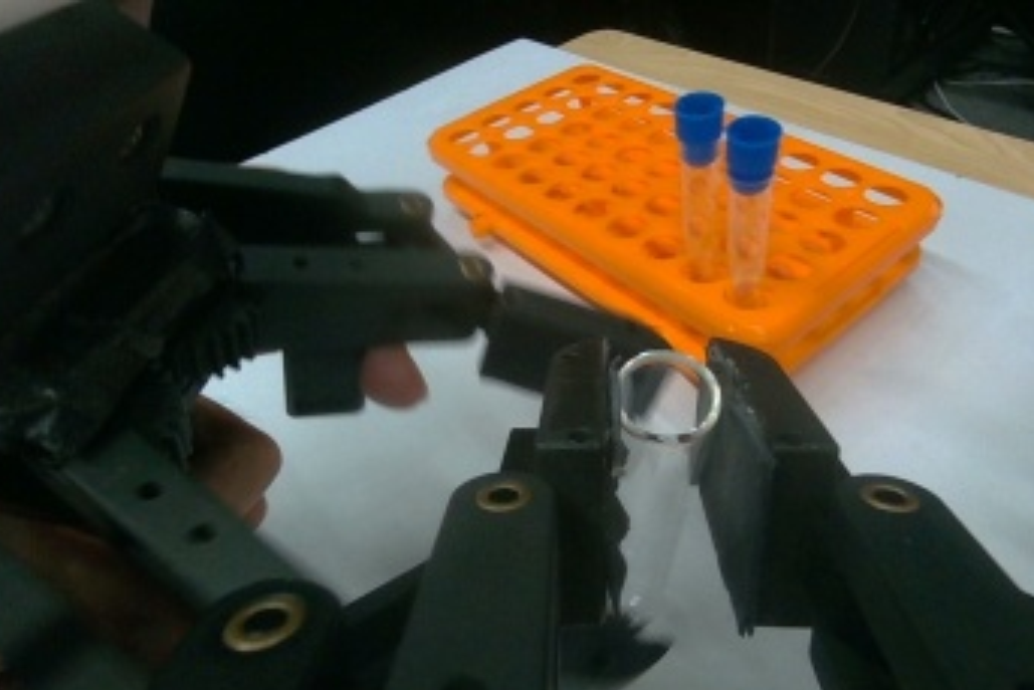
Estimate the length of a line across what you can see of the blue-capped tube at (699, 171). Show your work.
Actual size ≈ 6.8 cm
Opposite edges: (699, 91), (699, 278)
Size in pixels = 278 − 91 = 187 px
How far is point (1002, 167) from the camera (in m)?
0.401
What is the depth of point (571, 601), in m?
0.078
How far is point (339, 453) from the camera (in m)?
0.276
